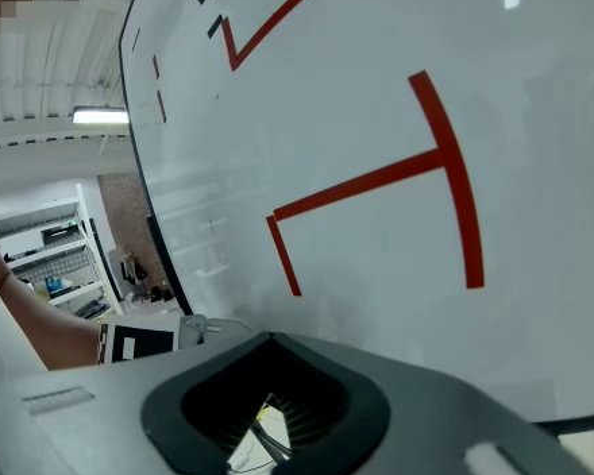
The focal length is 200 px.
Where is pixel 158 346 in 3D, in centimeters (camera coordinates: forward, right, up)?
(13.9, -11.5, -9.5)

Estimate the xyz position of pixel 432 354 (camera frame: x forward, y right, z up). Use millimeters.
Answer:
(127, 101, -85)

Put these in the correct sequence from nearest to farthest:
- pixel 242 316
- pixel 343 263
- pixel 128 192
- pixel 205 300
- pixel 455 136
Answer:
pixel 455 136 < pixel 343 263 < pixel 242 316 < pixel 205 300 < pixel 128 192

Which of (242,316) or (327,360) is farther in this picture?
(242,316)

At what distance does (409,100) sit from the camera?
91 millimetres

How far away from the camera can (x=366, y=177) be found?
0.398ft

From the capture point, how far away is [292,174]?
15.3cm

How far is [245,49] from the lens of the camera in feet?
0.439

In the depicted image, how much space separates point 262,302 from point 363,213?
0.163 m

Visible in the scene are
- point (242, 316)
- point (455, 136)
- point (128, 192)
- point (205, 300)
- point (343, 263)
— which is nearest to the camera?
point (455, 136)

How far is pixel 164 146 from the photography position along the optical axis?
0.907ft

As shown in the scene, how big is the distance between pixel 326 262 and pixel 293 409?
103 mm

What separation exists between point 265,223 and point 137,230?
541.0 centimetres

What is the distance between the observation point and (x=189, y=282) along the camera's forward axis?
381 millimetres

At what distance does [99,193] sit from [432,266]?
6371 millimetres

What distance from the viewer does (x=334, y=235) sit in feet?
0.488

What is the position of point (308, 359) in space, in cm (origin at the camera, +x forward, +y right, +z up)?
(7.7, 0.5, -5.0)

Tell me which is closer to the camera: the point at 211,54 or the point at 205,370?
the point at 205,370

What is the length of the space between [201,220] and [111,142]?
3.368 m

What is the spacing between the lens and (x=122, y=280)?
4.199 meters

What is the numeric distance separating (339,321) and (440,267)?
9.5cm

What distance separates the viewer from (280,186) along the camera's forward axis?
0.164 metres

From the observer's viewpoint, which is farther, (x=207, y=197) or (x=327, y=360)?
(x=207, y=197)
